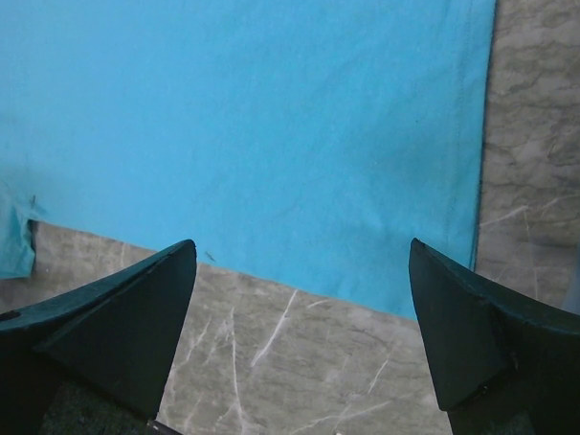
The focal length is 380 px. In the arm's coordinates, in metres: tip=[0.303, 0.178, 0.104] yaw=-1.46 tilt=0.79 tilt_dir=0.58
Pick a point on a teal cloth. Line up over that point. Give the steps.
Teal cloth: at (281, 121)
Going straight down, the gripper lands at: (368, 207)
Offset right in the picture: about -0.059 m
Offset up in the picture: about 0.052 m
Picture right, in the arm's axes = (cos(yaw), sin(yaw)) = (cos(-1.46), sin(-1.46)) = (0.111, -0.994)
Picture up, in the arm's axes = (-sin(yaw), cos(yaw)) = (0.994, 0.111)
Move = offset right * picture right + offset up * picture up = -0.059 * (0.111, -0.994) + 0.052 * (0.994, 0.111) = (0.045, 0.064) m
New position = tip + move = (0.303, 0.178) + (0.045, 0.064) = (0.348, 0.242) m
Distance to move = sqrt(0.045^2 + 0.064^2) = 0.078 m
Lined up before moving (within 0.02 m)? 0.078 >= 0.02, so no
